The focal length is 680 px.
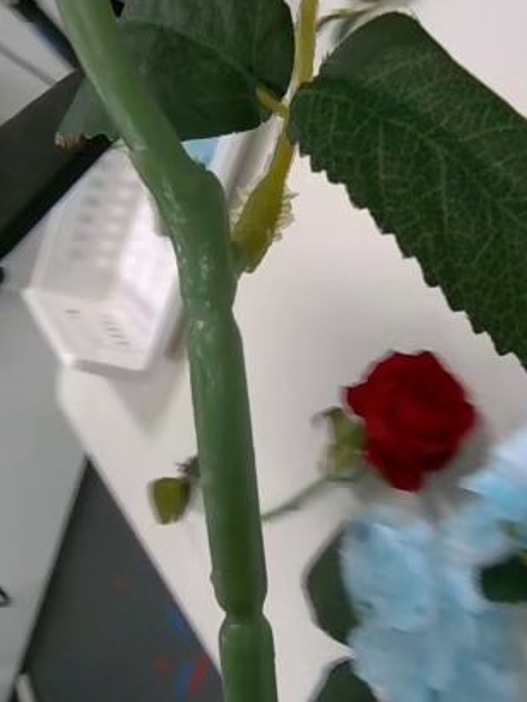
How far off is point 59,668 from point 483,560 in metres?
2.870

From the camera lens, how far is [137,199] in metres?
0.956

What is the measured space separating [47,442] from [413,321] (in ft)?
8.053

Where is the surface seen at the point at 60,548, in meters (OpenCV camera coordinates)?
(-0.910, 0.888, 2.948)

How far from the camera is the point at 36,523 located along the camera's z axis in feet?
9.247

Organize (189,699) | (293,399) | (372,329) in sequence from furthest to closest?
(189,699), (293,399), (372,329)

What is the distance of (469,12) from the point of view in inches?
20.89

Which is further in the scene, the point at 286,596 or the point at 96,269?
the point at 96,269

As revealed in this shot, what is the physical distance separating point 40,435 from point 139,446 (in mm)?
1996

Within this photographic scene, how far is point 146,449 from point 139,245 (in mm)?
286

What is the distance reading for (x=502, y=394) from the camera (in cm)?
43.1

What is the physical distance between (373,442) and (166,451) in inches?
15.36

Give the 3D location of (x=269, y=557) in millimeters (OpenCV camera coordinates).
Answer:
(5, 184, 587)

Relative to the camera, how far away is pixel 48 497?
2.805 m

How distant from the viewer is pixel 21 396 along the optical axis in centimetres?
258.7

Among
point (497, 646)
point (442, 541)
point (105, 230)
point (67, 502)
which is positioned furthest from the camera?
point (67, 502)

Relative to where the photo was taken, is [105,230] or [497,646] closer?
[497,646]

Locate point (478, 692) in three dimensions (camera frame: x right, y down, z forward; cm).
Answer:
(11.8, 18.8, 35.4)

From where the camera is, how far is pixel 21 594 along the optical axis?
2907 millimetres

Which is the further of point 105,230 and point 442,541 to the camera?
point 105,230

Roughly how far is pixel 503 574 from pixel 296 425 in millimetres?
261

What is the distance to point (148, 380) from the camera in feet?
2.581

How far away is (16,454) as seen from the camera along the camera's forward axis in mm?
2657
